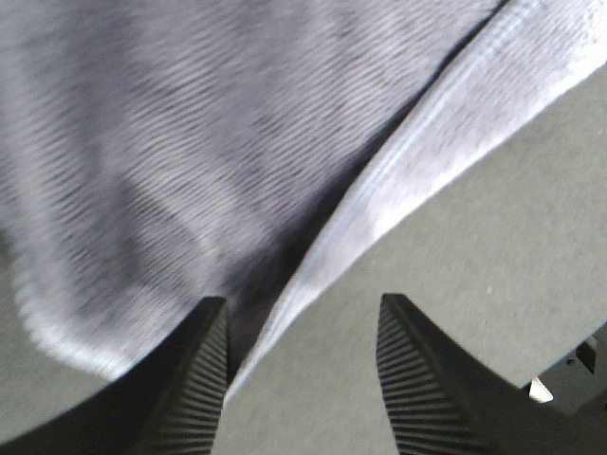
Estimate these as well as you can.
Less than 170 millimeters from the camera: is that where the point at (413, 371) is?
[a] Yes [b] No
[a]
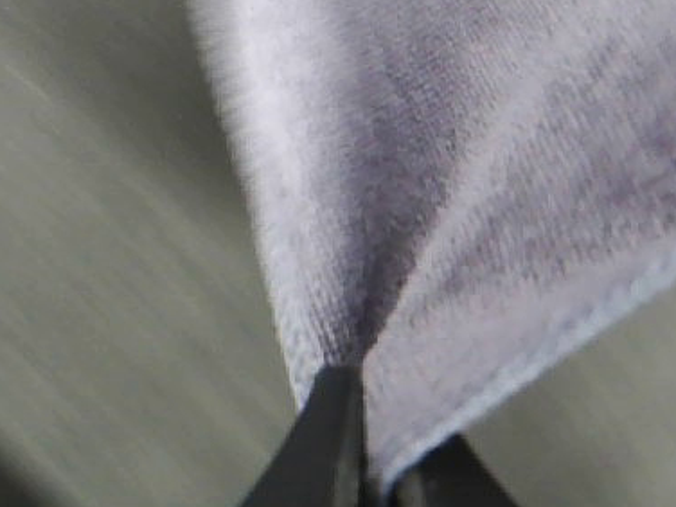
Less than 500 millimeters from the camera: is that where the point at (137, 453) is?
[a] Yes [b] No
[a]
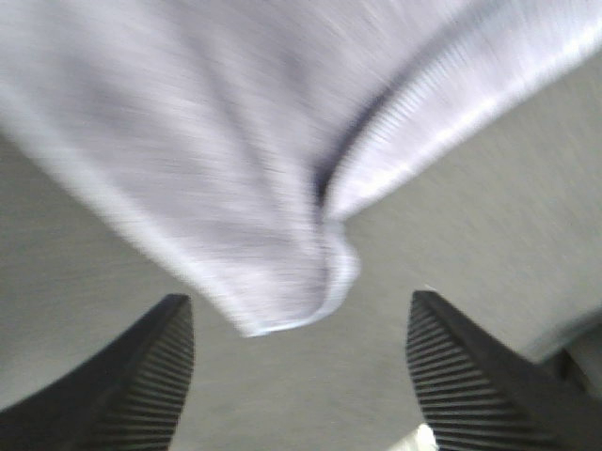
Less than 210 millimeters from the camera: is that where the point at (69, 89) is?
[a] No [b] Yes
[b]
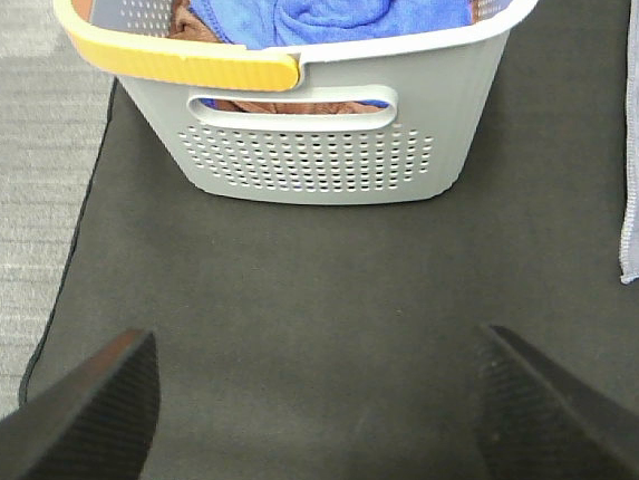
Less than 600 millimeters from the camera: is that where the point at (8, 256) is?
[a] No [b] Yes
[a]
